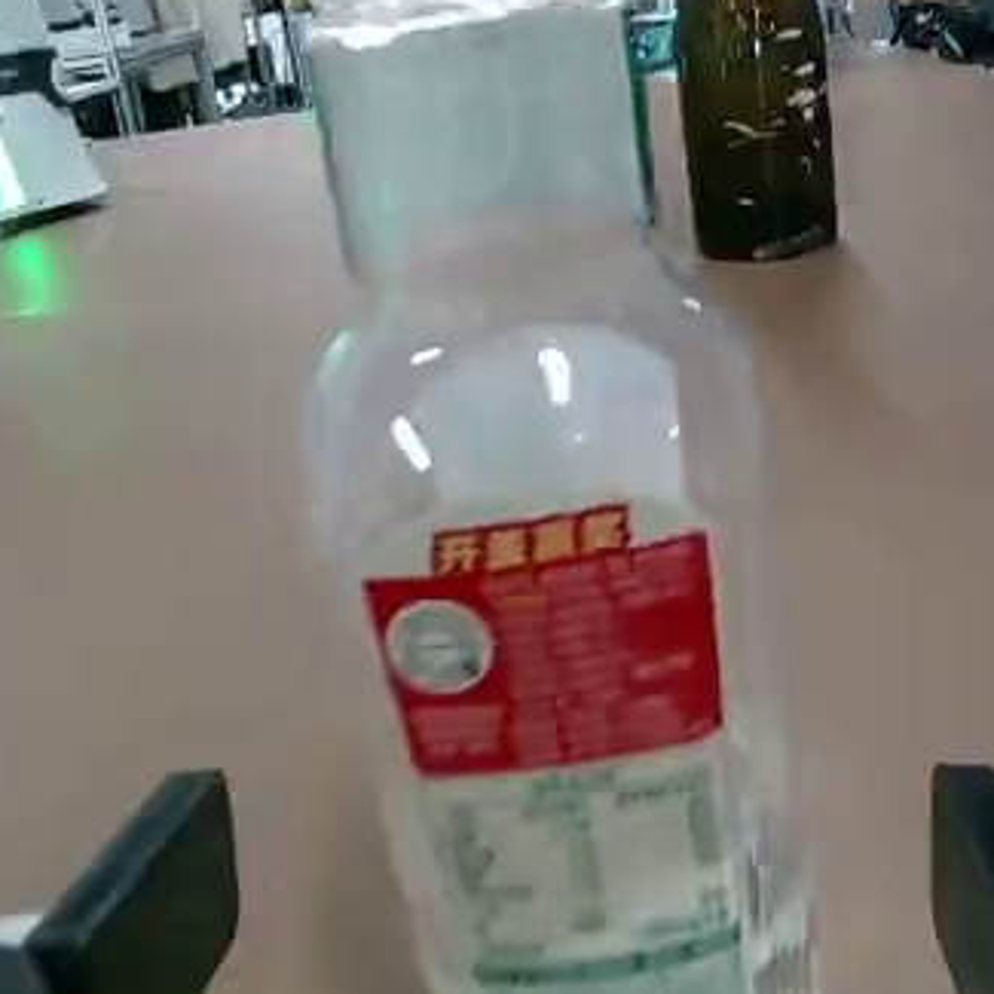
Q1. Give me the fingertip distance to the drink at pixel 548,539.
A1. 3.9 cm

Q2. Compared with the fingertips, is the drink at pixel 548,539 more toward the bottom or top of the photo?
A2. top

